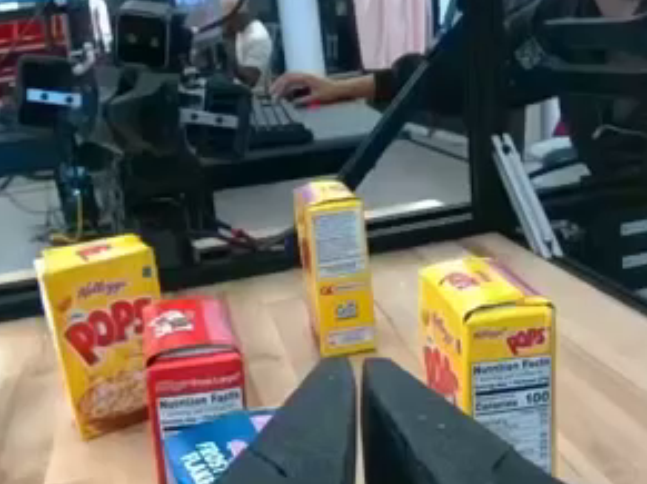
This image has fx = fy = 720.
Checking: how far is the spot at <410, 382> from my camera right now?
9.5 cm
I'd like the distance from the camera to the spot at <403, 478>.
7.8 cm
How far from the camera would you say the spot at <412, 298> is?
62.1 cm
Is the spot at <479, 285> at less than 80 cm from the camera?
yes
